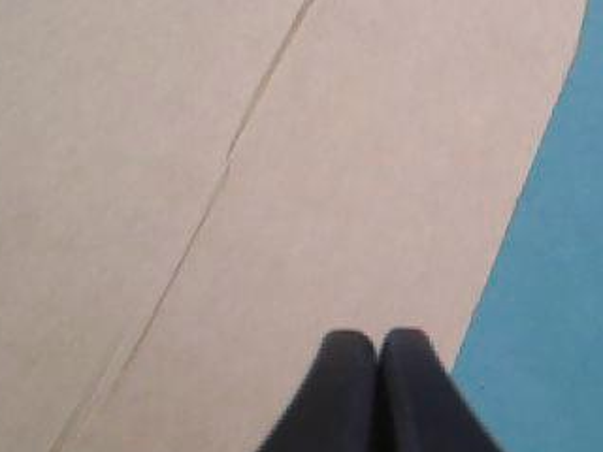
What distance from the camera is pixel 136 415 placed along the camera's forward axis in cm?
29.2

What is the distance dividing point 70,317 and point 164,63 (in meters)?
0.091

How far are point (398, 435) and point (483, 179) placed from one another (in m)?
0.251

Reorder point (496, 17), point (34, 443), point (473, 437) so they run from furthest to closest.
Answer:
point (496, 17)
point (34, 443)
point (473, 437)

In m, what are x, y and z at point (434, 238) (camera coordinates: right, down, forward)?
(0.047, 0.004, 0.326)

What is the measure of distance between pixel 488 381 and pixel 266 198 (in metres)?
0.098

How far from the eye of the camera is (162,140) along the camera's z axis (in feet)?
1.028

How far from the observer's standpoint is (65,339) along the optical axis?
0.958 feet

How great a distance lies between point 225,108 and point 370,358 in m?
0.221

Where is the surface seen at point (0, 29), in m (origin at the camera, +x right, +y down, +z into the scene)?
(-0.099, -0.065, 0.311)

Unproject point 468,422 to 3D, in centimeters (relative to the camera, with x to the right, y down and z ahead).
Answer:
(1.7, 2.0, 9.5)

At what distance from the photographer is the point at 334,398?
10.0 centimetres

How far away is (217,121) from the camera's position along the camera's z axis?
1.047ft

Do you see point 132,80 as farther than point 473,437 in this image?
Yes

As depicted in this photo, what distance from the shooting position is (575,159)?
346mm

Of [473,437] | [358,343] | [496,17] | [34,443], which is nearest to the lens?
[473,437]

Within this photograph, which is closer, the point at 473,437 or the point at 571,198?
the point at 473,437

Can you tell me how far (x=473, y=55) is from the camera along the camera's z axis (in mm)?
347

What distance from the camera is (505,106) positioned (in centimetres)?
34.5

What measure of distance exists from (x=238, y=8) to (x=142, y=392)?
0.448 ft

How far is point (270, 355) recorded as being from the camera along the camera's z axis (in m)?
0.304

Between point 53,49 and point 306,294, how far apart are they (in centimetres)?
11.7
